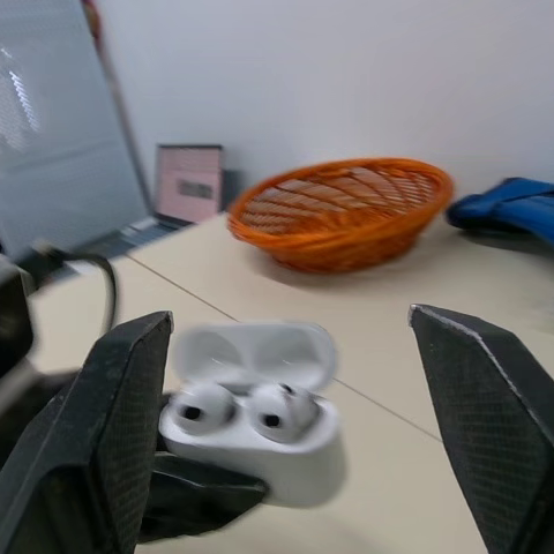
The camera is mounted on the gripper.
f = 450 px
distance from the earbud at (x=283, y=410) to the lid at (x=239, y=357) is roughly 28 millimeters
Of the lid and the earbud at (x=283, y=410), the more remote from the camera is the lid.
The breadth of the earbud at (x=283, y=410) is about 20 millimeters.
